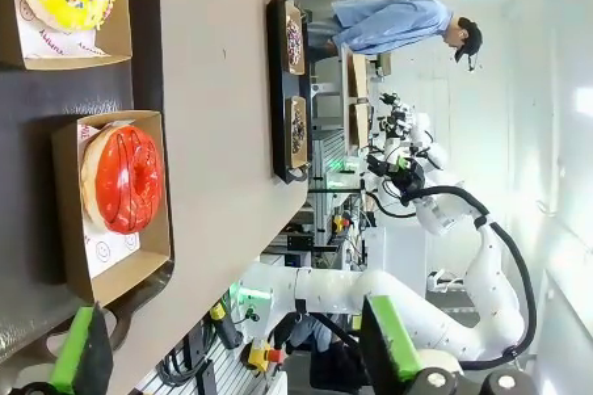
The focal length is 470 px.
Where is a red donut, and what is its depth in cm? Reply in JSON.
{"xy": [122, 177], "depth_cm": 37.3}
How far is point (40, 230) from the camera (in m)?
0.326
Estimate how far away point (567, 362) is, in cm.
293.6
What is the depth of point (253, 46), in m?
0.831
